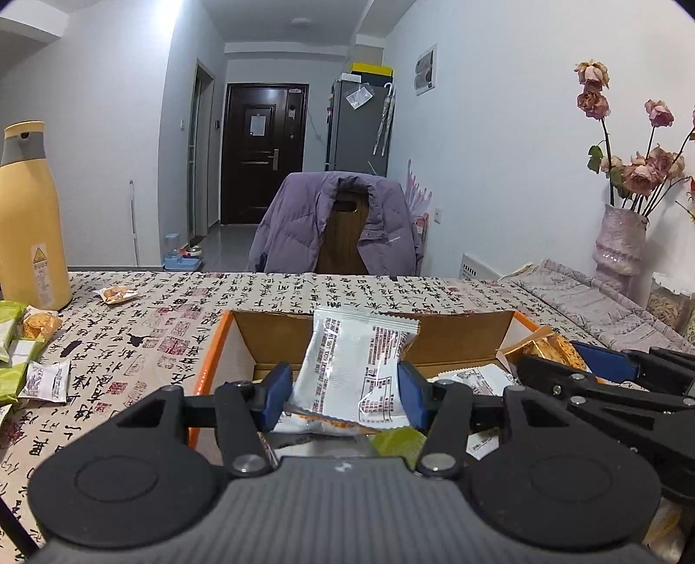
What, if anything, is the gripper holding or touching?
A white packet with printed text

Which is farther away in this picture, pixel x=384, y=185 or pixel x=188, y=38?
pixel x=188, y=38

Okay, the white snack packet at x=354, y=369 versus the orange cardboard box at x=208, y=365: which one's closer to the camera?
the white snack packet

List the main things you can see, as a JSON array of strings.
["black gripper", "white packet", "open box with orange edges", "patterned tablecloth", "yellow jug", "green packets", "purple jacket", "chair", "dark door", "vase", "pink flowers"]

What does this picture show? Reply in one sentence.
A black gripper holds a white packet over an open box of packets on a patterned tablecloth, in a white-walled room with a jacket draped over a chair and a dark door behind.

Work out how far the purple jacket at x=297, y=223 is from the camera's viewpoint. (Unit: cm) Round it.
110 cm

